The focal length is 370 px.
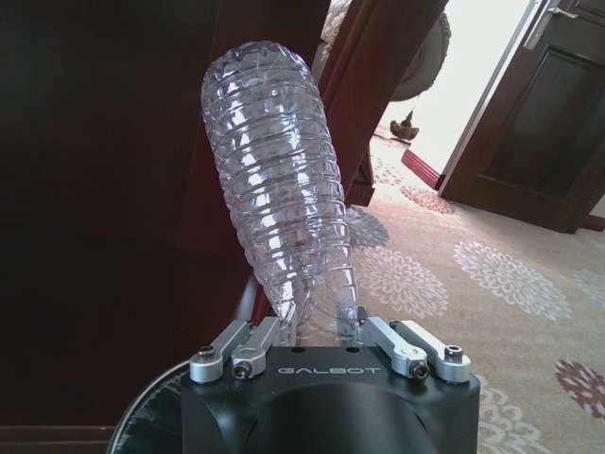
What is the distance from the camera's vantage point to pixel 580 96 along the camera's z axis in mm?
1724

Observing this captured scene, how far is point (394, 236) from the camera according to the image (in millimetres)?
1390

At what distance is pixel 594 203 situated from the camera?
200.9 centimetres

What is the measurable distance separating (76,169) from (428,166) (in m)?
1.855

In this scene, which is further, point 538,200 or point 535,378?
point 538,200

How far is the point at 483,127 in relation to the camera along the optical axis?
179.6 cm

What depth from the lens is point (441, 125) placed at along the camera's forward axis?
211.0cm

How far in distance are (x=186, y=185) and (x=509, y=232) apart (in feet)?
5.543

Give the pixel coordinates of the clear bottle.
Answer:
[279,181]

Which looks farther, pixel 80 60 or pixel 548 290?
pixel 548 290

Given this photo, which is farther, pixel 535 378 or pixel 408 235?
pixel 408 235

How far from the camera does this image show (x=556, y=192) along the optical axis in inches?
77.18

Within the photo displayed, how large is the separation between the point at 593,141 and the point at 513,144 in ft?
1.301

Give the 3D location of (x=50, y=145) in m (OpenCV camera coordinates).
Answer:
(-0.457, -0.157, 0.677)

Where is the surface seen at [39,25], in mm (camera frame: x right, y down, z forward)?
(-412, -327, 585)

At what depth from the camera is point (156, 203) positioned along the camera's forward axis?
0.772 meters

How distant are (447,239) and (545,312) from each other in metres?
0.430

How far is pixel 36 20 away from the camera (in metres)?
0.582
